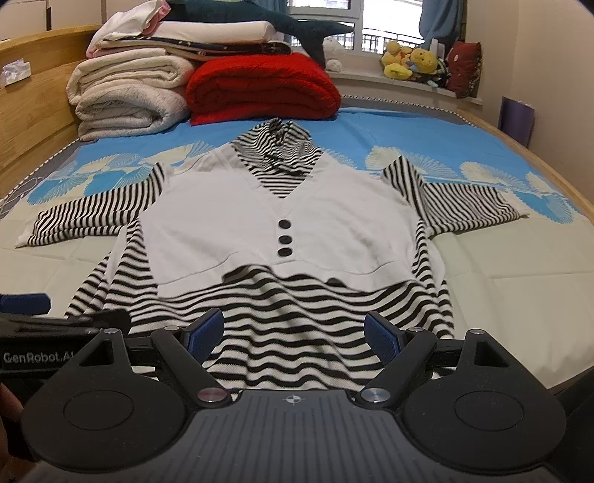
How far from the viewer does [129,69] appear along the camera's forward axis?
826 millimetres

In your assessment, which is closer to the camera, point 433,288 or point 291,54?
point 433,288

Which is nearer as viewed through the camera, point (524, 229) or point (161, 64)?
point (524, 229)

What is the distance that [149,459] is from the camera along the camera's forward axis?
0.112 ft

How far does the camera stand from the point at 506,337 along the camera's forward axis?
0.283m

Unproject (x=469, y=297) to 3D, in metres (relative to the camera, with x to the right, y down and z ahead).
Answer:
(0.254, 0.070, 0.339)

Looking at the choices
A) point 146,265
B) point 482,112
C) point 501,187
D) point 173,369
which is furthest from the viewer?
point 482,112

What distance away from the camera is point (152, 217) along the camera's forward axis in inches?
18.14

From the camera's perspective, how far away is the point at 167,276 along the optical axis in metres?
0.364

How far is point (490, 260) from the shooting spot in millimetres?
399

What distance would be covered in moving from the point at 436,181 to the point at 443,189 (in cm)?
6.8

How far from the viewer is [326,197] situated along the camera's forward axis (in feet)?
1.747

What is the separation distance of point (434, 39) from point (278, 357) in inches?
88.48

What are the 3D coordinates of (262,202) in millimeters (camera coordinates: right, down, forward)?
(-55, -86, 515)

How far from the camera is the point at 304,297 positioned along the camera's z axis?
323mm

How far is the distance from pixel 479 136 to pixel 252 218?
1167mm

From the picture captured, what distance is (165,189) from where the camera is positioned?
0.540 m

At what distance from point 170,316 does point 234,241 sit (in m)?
0.159

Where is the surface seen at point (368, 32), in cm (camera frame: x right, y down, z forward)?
(64.8, -183.3, 177.9)

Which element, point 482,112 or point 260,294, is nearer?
point 260,294

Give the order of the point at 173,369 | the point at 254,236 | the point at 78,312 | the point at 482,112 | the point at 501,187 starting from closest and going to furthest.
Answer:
1. the point at 173,369
2. the point at 78,312
3. the point at 254,236
4. the point at 501,187
5. the point at 482,112

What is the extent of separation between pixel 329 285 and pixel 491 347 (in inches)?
10.96

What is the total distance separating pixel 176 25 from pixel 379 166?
1.030m
